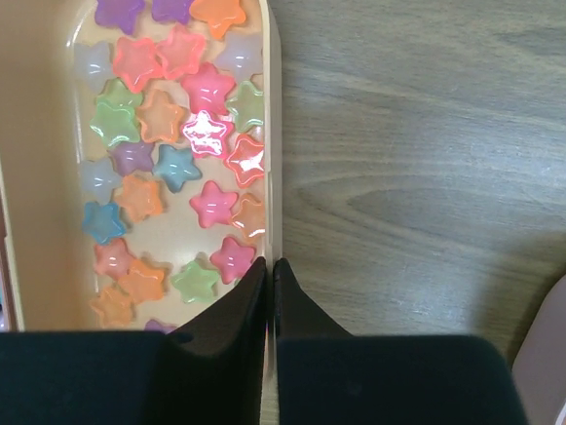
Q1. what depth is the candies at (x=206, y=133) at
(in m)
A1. 0.168

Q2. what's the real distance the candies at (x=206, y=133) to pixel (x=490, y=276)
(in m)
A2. 0.143

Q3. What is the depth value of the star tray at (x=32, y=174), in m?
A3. 0.160

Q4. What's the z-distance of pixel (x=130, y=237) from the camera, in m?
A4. 0.181

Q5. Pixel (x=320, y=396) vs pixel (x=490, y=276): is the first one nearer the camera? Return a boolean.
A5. true

